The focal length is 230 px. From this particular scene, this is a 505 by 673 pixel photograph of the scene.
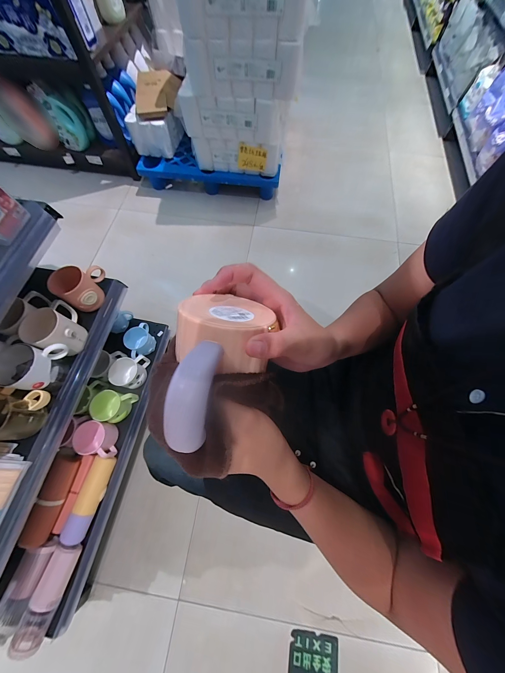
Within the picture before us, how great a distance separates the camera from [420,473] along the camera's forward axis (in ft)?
0.69

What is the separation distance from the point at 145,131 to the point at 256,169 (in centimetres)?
61.5

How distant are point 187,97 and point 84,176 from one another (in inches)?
35.23

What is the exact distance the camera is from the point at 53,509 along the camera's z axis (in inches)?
25.32

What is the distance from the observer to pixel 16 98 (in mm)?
1209

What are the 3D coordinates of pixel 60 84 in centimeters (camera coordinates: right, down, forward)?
(-95.8, -125.6, 116.5)

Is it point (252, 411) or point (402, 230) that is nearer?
point (252, 411)

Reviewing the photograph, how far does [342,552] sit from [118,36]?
213.2cm

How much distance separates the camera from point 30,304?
0.54 meters

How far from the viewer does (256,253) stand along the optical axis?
1.51m

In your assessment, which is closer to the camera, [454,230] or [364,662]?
[454,230]

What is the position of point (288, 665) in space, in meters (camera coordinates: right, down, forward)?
(0.107, 0.981, 0.697)

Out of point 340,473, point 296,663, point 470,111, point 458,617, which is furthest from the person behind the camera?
point 470,111

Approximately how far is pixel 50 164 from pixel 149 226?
0.81 meters

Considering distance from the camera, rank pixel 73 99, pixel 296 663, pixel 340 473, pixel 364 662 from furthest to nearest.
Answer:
pixel 73 99, pixel 364 662, pixel 296 663, pixel 340 473

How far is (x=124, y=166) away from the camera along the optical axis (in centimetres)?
145.9

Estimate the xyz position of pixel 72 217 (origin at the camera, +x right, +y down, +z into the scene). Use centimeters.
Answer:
(-104.9, -69.6, 136.5)

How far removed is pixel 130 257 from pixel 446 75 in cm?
243.2

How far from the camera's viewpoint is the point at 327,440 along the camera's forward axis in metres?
0.36

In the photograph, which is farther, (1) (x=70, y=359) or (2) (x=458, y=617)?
(1) (x=70, y=359)

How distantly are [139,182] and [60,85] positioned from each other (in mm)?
488

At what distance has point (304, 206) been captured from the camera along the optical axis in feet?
4.71

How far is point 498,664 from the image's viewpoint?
150 millimetres
